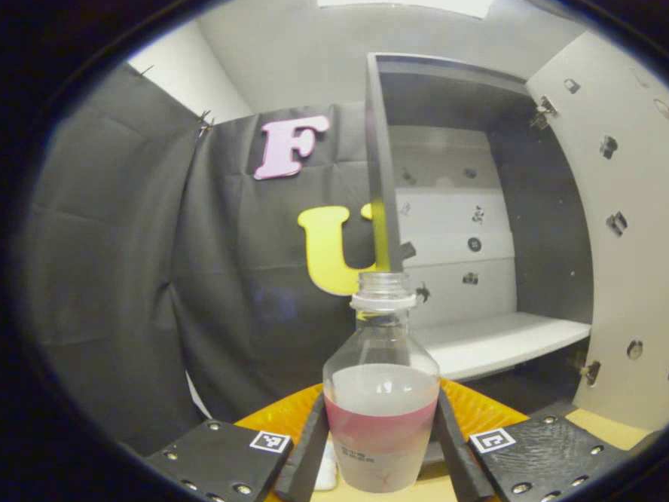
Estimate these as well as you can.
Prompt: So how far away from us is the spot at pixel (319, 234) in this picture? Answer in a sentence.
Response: The estimated depth of the spot at pixel (319, 234) from the camera is 77.7 cm.

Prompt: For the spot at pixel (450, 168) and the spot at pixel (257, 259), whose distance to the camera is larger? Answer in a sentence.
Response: In terms of distance to the camera, between the spot at pixel (450, 168) and the spot at pixel (257, 259) the larger belongs to the spot at pixel (257, 259).

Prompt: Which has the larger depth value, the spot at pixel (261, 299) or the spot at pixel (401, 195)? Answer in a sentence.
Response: Of the two, the spot at pixel (261, 299) and the spot at pixel (401, 195), the farther is the spot at pixel (261, 299).

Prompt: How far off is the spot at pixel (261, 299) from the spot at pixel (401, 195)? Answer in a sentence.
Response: The Euclidean distance from the spot at pixel (401, 195) to the spot at pixel (261, 299) measures 56.3 cm.

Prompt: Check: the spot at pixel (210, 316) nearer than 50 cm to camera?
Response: nope

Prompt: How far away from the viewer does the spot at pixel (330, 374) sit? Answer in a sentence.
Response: The spot at pixel (330, 374) has a depth from the camera of 10.7 cm.

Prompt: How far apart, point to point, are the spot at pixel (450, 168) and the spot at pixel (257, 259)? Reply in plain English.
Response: Straight-line distance, the spot at pixel (450, 168) to the spot at pixel (257, 259): 68.0 cm.

